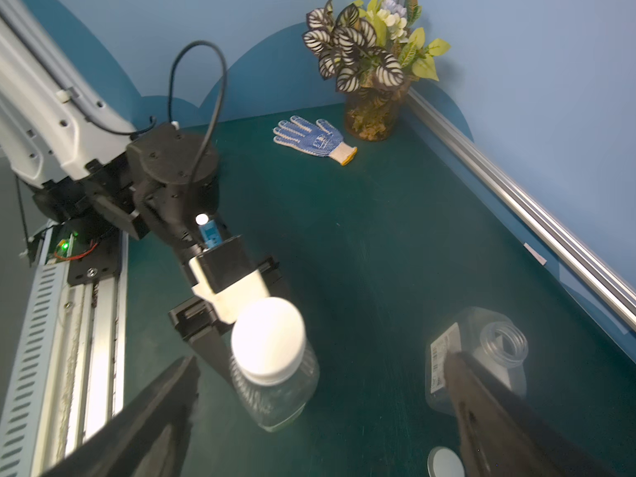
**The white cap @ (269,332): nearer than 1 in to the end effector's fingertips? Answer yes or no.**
No

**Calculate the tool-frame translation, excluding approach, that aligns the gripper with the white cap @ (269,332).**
1.2 in to the left / 1.1 in down

